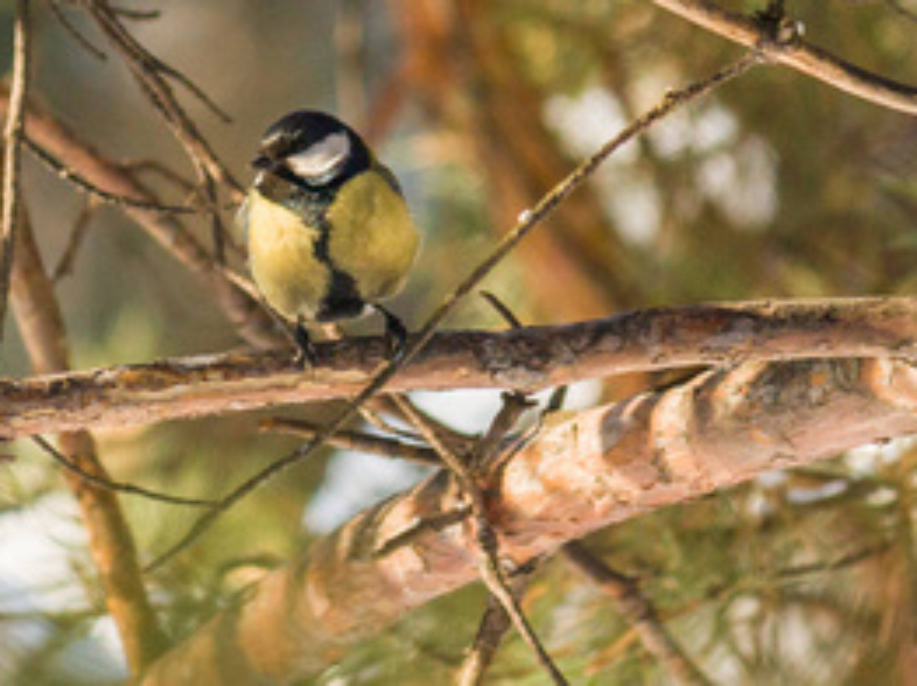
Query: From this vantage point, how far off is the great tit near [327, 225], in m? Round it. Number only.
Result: 0.95
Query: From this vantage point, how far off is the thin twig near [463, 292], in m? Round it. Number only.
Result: 0.76
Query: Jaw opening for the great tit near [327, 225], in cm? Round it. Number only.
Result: 6
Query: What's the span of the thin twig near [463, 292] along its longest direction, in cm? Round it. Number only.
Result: 24
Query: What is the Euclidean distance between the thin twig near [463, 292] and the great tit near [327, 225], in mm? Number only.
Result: 189
